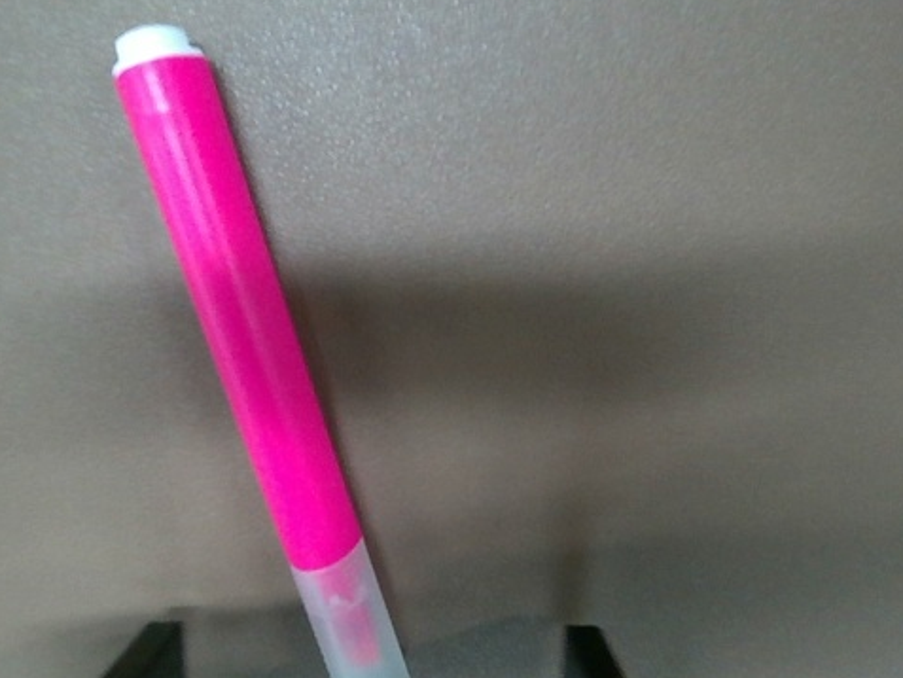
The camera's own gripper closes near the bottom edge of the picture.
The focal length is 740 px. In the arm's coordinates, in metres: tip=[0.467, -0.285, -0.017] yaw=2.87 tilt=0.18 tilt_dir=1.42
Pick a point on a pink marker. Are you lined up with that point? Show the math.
Pink marker: pixel (163, 74)
Spot straight below the gripper: (374, 649)
Error right in the image ≈ -0.029 m
Error up in the image ≈ 0.119 m
Image right, in the arm's axes = (cos(yaw), sin(yaw)) = (cos(2.87), sin(2.87)) = (-0.963, 0.268)
Image up, in the arm's axes = (-sin(yaw), cos(yaw)) = (-0.268, -0.963)
Move = error right × image right + error up × image up = -0.029 × (-0.963, 0.268) + 0.119 × (-0.268, -0.963) = (-0.004, -0.122) m
New position = tip + move = (0.467, -0.285) + (-0.004, -0.122) = (0.463, -0.407) m
Length of the move = √((-0.004)² + (-0.122)²) = 0.122 m
Lined up (within 0.02 m)? 0.122 ≥ 0.02, so no
